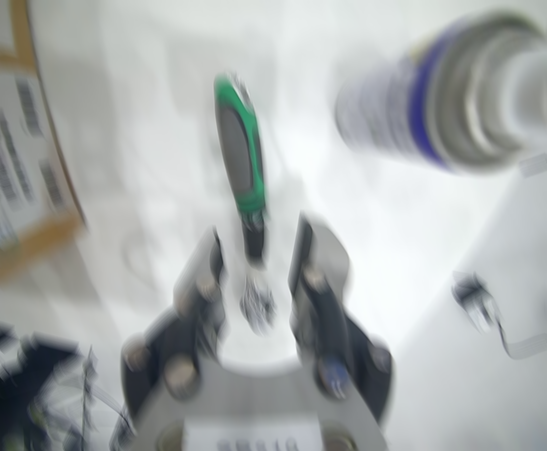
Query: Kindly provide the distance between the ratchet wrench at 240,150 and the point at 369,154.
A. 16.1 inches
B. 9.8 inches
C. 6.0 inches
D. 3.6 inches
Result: D.
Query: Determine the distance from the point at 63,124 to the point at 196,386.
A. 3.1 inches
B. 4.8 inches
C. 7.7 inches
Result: C.
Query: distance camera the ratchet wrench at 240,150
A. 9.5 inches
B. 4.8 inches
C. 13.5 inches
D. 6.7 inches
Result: B.
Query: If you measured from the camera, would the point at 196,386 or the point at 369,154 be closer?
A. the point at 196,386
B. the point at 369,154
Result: A.
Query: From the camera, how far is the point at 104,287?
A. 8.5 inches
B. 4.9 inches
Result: A.
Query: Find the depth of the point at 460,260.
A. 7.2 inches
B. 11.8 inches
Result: A.
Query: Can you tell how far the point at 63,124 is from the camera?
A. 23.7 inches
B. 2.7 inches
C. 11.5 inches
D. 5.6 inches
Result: D.
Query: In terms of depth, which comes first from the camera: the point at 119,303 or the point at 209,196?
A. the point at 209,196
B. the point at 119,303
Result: A.
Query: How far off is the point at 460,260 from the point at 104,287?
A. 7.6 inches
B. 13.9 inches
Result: B.
